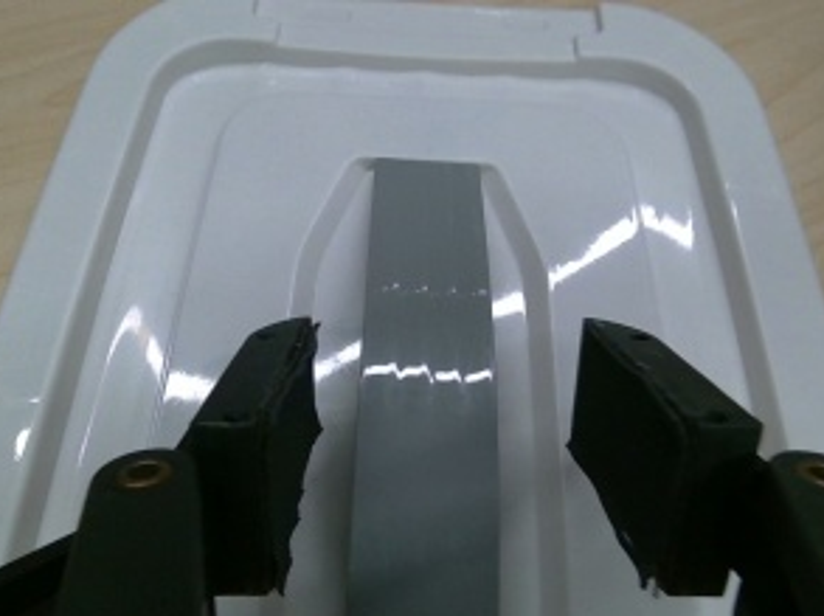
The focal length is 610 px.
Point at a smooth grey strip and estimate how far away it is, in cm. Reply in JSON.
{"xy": [423, 566], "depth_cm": 9.9}
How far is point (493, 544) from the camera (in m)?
0.10
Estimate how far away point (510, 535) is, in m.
0.12
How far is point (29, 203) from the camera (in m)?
0.15
